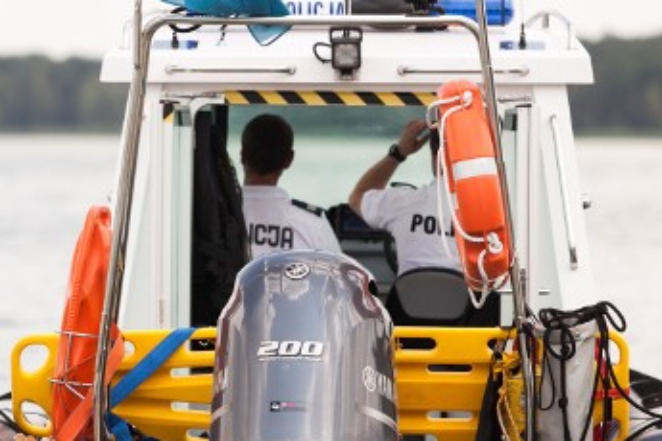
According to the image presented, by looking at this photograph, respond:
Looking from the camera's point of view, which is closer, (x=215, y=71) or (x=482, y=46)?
(x=482, y=46)

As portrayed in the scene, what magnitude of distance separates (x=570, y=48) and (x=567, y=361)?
9.79ft

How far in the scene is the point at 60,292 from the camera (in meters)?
55.0

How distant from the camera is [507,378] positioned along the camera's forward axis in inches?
558

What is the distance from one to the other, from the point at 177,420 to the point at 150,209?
7.16 ft

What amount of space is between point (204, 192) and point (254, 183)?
2.76 feet

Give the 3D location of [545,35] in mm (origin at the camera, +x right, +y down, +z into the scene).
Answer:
(821, -708, 17278)

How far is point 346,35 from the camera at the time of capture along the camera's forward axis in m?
16.3

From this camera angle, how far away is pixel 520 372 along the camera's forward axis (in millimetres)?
14108

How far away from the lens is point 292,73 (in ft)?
53.6

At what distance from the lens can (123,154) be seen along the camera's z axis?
14.4 m

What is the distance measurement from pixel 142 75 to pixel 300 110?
16.9ft

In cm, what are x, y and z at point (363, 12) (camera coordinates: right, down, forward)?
(13, -84, 1825)

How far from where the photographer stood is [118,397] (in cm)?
1447

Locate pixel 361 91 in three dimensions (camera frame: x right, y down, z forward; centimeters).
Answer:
(11, -47, 1652)

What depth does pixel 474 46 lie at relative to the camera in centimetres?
1692

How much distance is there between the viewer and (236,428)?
13.0m

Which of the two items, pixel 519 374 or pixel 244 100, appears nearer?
pixel 519 374

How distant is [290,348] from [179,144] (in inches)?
148

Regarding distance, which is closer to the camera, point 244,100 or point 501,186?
point 501,186

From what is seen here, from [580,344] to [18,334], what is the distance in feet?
101
